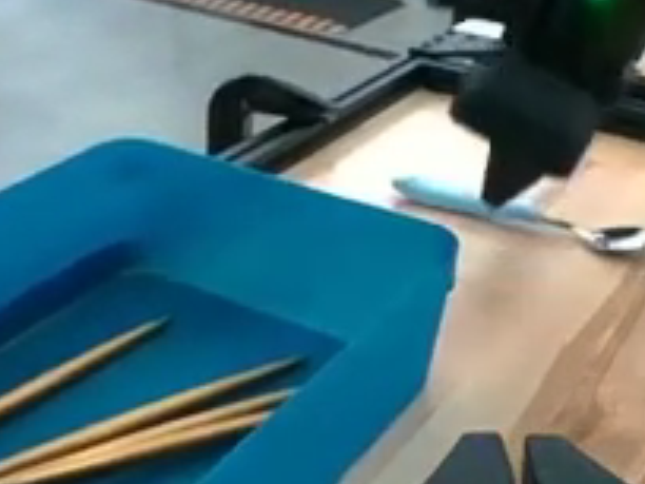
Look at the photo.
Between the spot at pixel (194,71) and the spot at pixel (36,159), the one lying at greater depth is the spot at pixel (194,71).
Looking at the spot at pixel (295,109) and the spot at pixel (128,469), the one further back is the spot at pixel (295,109).
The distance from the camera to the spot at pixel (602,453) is 39.7 centimeters.
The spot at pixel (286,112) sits 64.6 centimeters from the camera.
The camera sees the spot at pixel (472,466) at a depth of 9.4 centimeters.
